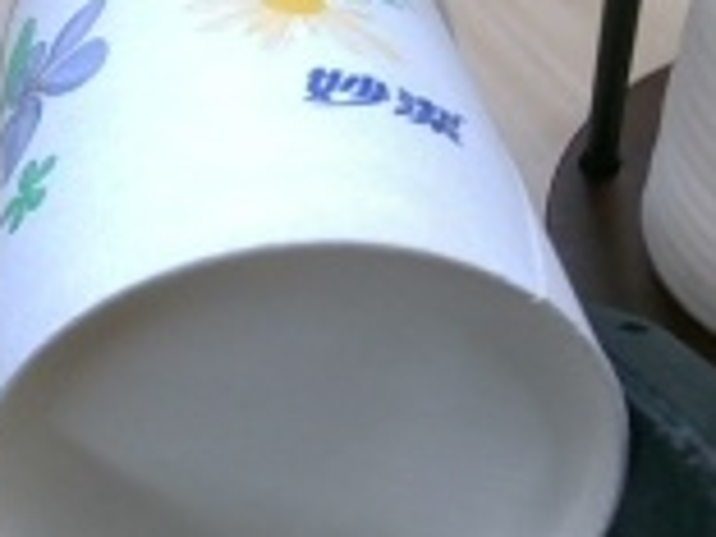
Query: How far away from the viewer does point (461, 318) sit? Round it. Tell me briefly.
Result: Close to 7 cm.
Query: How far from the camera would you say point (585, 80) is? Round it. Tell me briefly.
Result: Looks like 26 cm.
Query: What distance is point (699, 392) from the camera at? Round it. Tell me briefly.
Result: About 8 cm from the camera.
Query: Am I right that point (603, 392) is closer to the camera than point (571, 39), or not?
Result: yes
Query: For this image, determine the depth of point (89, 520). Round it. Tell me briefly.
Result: About 7 cm.
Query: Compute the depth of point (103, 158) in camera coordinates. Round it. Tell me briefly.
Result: The depth is 7 cm.
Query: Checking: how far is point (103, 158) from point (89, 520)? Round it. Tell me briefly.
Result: Roughly 3 cm in a straight line.
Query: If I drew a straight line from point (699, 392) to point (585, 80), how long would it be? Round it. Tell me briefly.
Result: It's about 18 cm.
